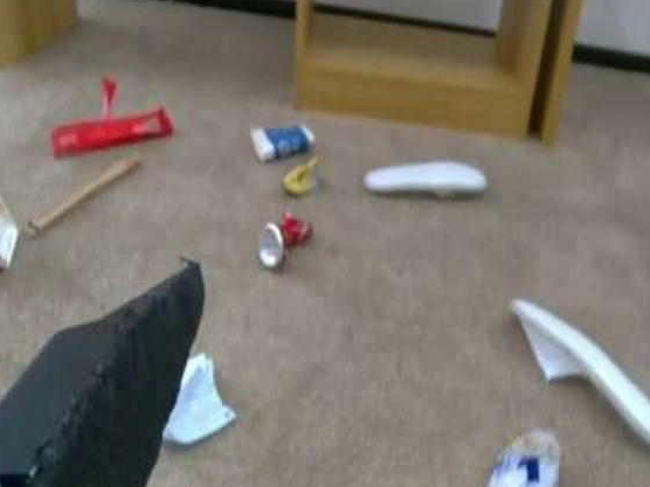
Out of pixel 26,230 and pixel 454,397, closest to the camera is pixel 454,397.
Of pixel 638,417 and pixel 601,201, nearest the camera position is pixel 638,417.
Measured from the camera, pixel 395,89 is 53 inches away.
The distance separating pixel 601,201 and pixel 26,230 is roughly 43 inches.
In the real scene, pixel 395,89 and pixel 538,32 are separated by 14 inches, point to point.
